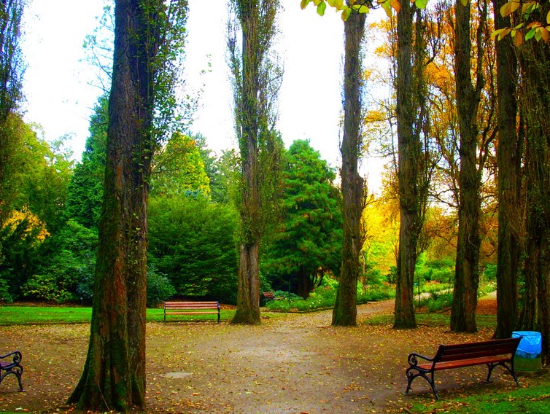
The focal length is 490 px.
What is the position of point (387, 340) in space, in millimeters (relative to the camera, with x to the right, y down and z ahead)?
(3047, 3619, 13352)

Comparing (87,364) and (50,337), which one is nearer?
(87,364)

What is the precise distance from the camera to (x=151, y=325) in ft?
54.2

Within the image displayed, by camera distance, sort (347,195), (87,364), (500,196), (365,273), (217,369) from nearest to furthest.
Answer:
1. (87,364)
2. (217,369)
3. (500,196)
4. (347,195)
5. (365,273)

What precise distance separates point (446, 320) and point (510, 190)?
730 centimetres

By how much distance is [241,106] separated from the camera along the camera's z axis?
1752cm

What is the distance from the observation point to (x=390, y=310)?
74.2 feet

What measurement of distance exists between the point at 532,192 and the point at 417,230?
6592mm

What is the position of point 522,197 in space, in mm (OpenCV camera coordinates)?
(5254, -196, 10437)

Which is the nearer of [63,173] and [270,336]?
[270,336]

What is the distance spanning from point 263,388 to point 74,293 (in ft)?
60.9

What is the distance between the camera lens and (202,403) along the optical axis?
24.1ft

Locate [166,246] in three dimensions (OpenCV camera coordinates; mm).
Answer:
(-5615, 2054, 25376)

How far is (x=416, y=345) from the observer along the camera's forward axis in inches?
496

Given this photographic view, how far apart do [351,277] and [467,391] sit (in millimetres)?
8667

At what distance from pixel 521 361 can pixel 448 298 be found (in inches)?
597

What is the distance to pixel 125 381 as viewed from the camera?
6.77m

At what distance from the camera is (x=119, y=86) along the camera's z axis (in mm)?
7096

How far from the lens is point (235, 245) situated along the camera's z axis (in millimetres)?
25308

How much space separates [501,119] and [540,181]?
158 inches

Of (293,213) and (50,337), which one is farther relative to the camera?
(293,213)

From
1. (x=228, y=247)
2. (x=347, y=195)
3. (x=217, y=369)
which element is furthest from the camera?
(x=228, y=247)

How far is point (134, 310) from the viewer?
709 centimetres
